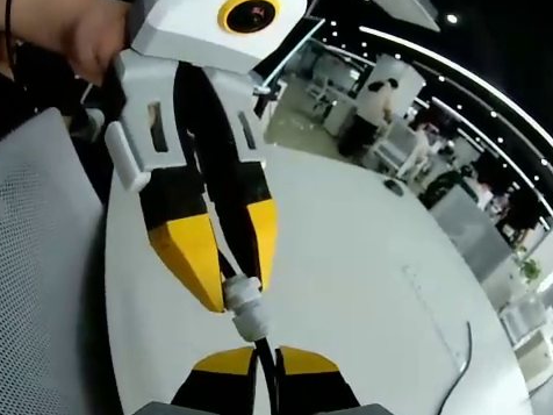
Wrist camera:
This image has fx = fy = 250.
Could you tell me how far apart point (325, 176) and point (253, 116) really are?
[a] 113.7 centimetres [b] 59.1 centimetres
[b]

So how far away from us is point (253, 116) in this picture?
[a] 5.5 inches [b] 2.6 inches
[a]

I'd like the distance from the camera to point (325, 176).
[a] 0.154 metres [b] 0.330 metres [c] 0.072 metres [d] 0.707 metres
[d]

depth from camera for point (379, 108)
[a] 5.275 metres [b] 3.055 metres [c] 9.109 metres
[b]

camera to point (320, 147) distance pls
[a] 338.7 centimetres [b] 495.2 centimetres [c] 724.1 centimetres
[a]

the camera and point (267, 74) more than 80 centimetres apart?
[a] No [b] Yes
[a]

